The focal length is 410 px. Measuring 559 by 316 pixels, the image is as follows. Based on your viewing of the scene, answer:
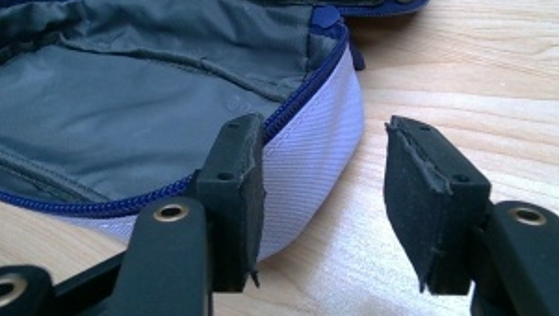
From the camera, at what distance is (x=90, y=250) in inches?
6.07

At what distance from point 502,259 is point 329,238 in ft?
0.269

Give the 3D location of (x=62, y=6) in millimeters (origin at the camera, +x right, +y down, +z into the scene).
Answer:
(-125, -87, 231)

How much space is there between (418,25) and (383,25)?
1.9cm

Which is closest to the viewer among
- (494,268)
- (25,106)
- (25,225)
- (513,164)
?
(494,268)

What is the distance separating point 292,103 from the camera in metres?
0.108

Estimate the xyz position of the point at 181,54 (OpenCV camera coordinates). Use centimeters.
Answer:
(-5.0, -5.3, 20.5)

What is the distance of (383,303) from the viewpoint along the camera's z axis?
12.5cm

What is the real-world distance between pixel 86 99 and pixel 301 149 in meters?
0.132

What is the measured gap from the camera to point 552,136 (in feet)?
0.503

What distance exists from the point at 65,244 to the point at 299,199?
102 mm

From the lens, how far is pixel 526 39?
191 millimetres

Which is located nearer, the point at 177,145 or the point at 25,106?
the point at 177,145

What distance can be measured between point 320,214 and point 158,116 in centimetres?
8.6

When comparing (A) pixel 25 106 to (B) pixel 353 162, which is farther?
(A) pixel 25 106

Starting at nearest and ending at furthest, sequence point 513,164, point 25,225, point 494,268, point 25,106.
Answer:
point 494,268 → point 513,164 → point 25,225 → point 25,106

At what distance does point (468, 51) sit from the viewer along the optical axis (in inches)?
7.55

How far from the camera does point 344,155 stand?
0.144 metres

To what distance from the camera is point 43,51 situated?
0.232m

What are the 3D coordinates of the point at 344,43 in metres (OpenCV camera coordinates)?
(0.024, -0.042, 0.146)

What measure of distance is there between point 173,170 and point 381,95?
9.7 cm

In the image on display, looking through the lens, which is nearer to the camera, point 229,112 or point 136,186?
point 136,186

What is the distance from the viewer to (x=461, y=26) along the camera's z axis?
0.205 meters
